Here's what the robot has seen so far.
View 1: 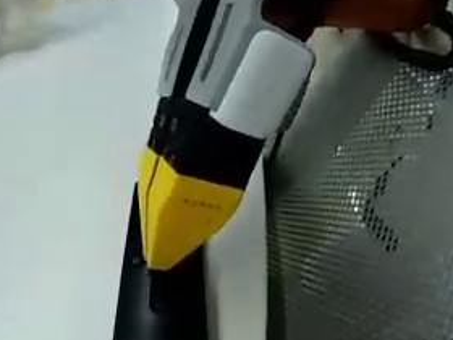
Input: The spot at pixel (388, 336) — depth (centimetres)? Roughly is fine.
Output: 12 centimetres
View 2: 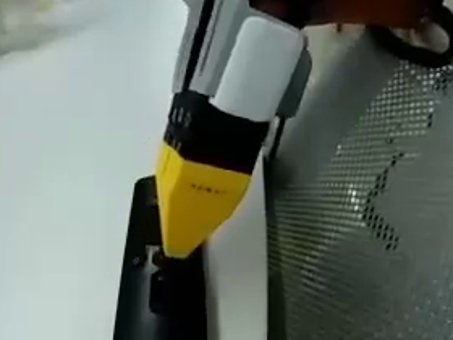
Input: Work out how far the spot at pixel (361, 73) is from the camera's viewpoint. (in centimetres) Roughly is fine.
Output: 20 centimetres
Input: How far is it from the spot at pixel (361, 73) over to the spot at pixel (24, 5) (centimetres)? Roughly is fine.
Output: 57 centimetres
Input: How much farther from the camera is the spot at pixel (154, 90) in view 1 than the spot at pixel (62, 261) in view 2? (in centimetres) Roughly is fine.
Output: 19 centimetres
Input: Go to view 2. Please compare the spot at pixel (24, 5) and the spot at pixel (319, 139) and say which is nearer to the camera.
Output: the spot at pixel (319, 139)
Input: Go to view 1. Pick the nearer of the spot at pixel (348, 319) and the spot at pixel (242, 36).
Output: the spot at pixel (242, 36)
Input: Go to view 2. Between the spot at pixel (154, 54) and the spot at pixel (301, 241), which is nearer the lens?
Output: the spot at pixel (301, 241)
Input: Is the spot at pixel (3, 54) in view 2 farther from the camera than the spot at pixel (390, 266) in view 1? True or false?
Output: true
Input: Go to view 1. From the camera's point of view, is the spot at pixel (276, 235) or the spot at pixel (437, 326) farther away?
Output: the spot at pixel (276, 235)
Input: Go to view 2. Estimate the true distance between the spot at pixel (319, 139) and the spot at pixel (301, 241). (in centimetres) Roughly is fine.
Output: 7 centimetres
